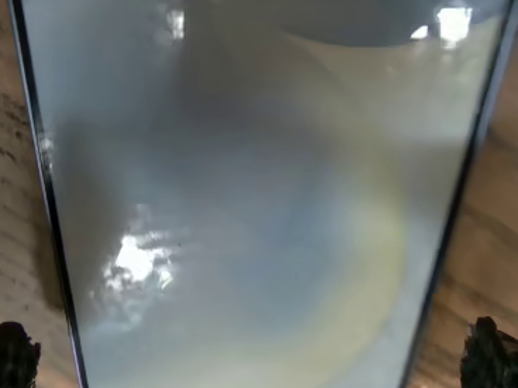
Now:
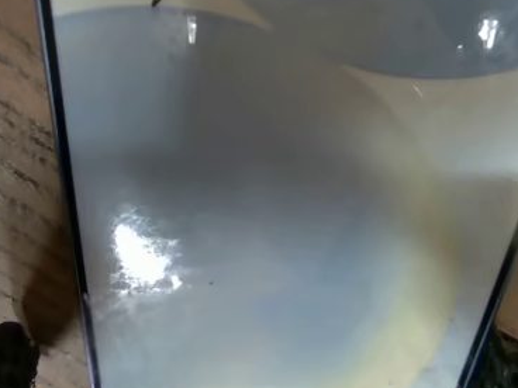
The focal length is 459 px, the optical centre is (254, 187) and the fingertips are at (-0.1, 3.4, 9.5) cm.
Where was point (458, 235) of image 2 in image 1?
[403, 198]
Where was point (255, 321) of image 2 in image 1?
[223, 280]
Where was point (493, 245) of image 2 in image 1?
[434, 206]
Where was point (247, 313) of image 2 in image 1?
[215, 273]
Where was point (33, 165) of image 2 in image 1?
[9, 139]
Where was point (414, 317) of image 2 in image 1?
[370, 274]
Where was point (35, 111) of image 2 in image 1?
[9, 87]
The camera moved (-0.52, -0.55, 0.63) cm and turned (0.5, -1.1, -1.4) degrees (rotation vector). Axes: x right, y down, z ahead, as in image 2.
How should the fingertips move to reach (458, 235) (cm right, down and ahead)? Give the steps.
Match in image 1: (403, 198)
Lens distortion: small
With the camera's turn undone = (403, 198) rotated by (-0.5, 1.1, 1.4) degrees = (412, 206)
Parallax in x = 412 − 458 = -46 px
Pixels from centre = 412 − 254 = 158 px
Depth = (focal length × move right − pixels from centre × move ahead) / parallax = (459 × (-0.52) − 158 × 0.63) / (-46) = (-238.68 − 99.54) / (-46) = -338.22 / (-46) = 7.4 cm
Right of the camera = (x − centre x) × depth / focal length = (458 − 254) × 7.4 / 459 = 3.3 cm
Down from the camera = (y − centre y) × depth / focal length = (235 − 187) × 7.4 / 459 = 0.8 cm
Offset = (right, down, depth) − fingertips = (3.3, 0.8, 7.4) − (-0.1, 3.4, 9.5) = (3.4, -2.6, -2.1) cm
Between the fingers? no
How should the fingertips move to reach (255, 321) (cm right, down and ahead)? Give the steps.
Match in image 1: (223, 280)
Lens distortion: small
With the camera's turn undone = (223, 280) rotated by (-0.5, 1.1, 1.4) degrees = (229, 283)
Parallax in y = 283 − 321 = -38 px
Pixels from centre = 283 − 187 = 96 px
Depth = (focal length × move down − pixels from centre × move ahead) / parallax = (459 × (-0.55) − 96 × 0.63) / (-38) = (-252.45 − 60.48) / (-38) = -312.93 / (-38) = 8.2 cm
Right of the camera = (x − centre x) × depth / focal length = (255 − 254) × 8.2 / 459 = 0.0 cm
Down from the camera = (y − centre y) × depth / focal length = (321 − 187) × 8.2 / 459 = 2.4 cm
Offset = (right, down, depth) − fingertips = (0.0, 2.4, 8.2) − (-0.1, 3.4, 9.5) = (0.1, -1.0, -1.3) cm
Between the fingers? maybe
